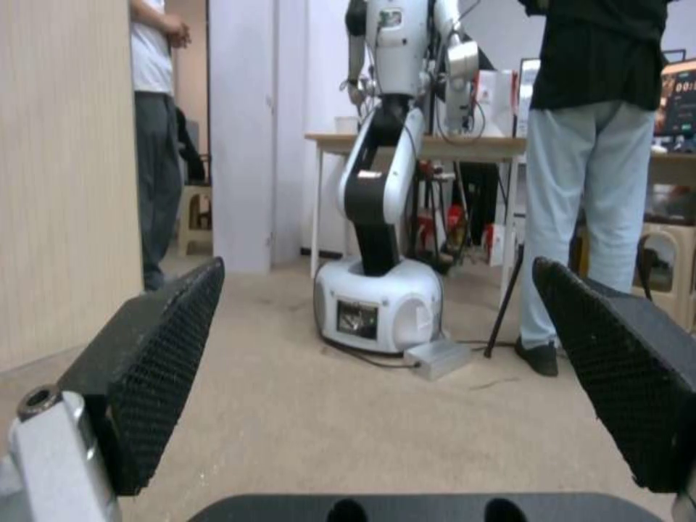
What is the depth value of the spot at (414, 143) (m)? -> From the lens, the spot at (414, 143) is about 1.349 m away.
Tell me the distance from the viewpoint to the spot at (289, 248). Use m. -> The depth of the spot at (289, 248) is 2.511 m.
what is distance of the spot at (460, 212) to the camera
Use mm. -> The z-distance from the camera to the spot at (460, 212) is 2842 mm.
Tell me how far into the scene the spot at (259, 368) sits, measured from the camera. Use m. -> The camera sees the spot at (259, 368) at a depth of 1.142 m.
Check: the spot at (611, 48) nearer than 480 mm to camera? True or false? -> false
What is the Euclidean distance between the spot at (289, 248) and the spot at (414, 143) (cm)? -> The distance from the spot at (289, 248) to the spot at (414, 143) is 136.8 cm.
